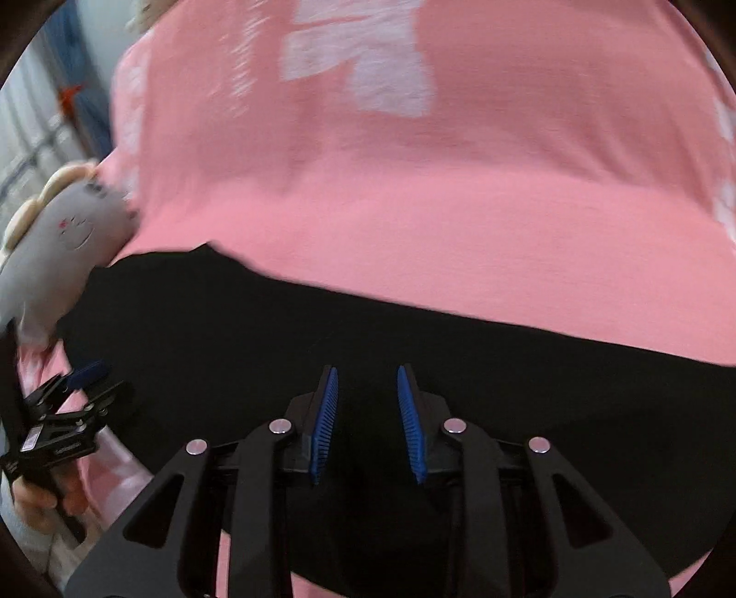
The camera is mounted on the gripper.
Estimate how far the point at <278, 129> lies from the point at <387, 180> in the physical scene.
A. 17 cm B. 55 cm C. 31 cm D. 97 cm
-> A
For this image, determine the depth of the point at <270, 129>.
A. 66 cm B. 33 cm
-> B
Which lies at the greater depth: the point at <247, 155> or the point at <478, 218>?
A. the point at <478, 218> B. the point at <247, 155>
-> B
